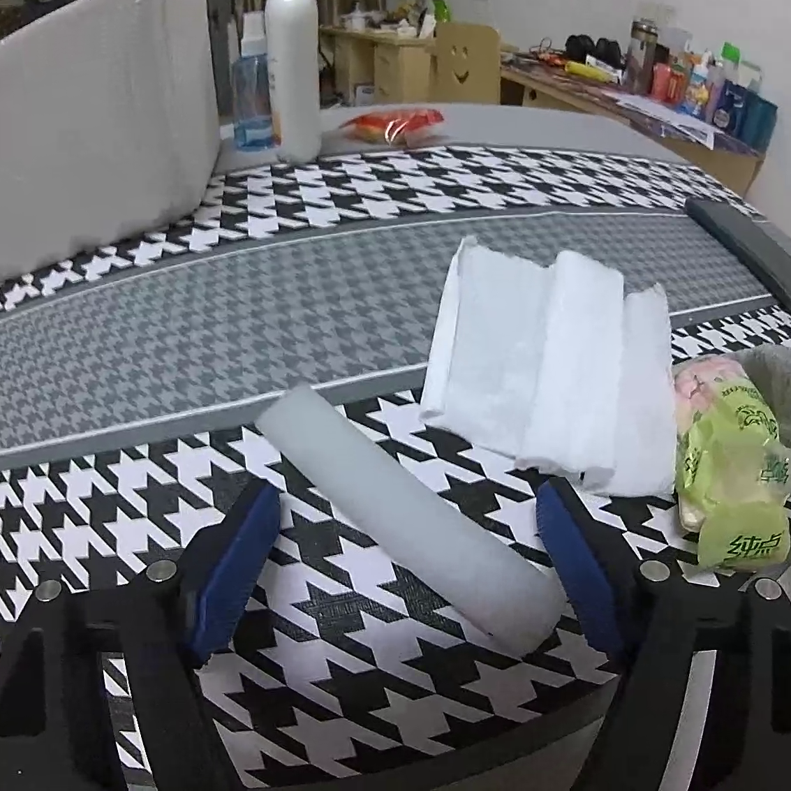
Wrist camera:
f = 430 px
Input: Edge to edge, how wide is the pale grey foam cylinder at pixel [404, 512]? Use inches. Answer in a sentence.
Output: The real width of the pale grey foam cylinder at pixel [404, 512] is roughly 0.9in.
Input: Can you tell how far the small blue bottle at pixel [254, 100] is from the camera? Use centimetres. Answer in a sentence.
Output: The camera sees the small blue bottle at pixel [254, 100] at a depth of 29.4cm.
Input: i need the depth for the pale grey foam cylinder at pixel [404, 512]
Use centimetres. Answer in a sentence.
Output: The pale grey foam cylinder at pixel [404, 512] appears at a camera distance of 11.4cm.
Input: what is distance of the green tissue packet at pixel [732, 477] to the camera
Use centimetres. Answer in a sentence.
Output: The camera is separated from the green tissue packet at pixel [732, 477] by 9.4cm.
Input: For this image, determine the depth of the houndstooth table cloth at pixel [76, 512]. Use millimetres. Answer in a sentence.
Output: From the viewpoint of this photo, the houndstooth table cloth at pixel [76, 512] is 110mm away.
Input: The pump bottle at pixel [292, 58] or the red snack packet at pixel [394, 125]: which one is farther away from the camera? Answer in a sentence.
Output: In terms of distance to the camera, between the pump bottle at pixel [292, 58] and the red snack packet at pixel [394, 125] the larger belongs to the red snack packet.
